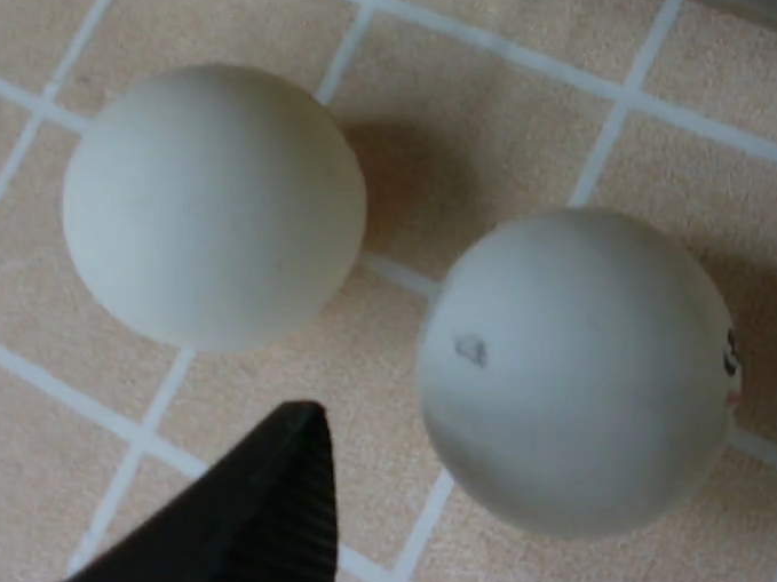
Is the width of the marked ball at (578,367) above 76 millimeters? no
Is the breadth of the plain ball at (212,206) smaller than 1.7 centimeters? no
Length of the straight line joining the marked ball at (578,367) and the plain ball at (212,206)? 5.2 centimeters
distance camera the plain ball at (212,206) 13.0 centimeters
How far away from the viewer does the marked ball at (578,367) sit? 11.2 centimeters
